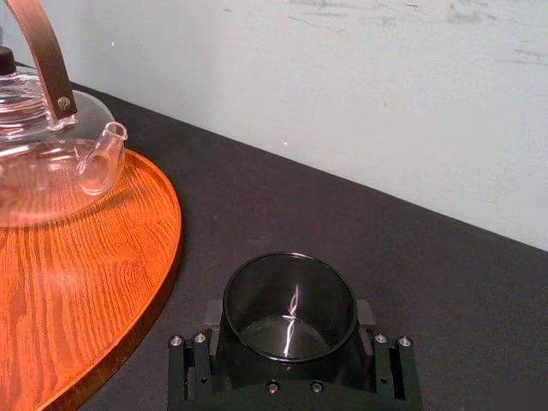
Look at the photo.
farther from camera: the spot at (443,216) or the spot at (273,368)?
the spot at (443,216)
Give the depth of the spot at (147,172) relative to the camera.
0.344 m
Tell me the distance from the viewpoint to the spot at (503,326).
0.234 m
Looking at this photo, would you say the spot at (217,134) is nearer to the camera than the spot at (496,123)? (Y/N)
N
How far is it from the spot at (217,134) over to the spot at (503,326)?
0.369 m
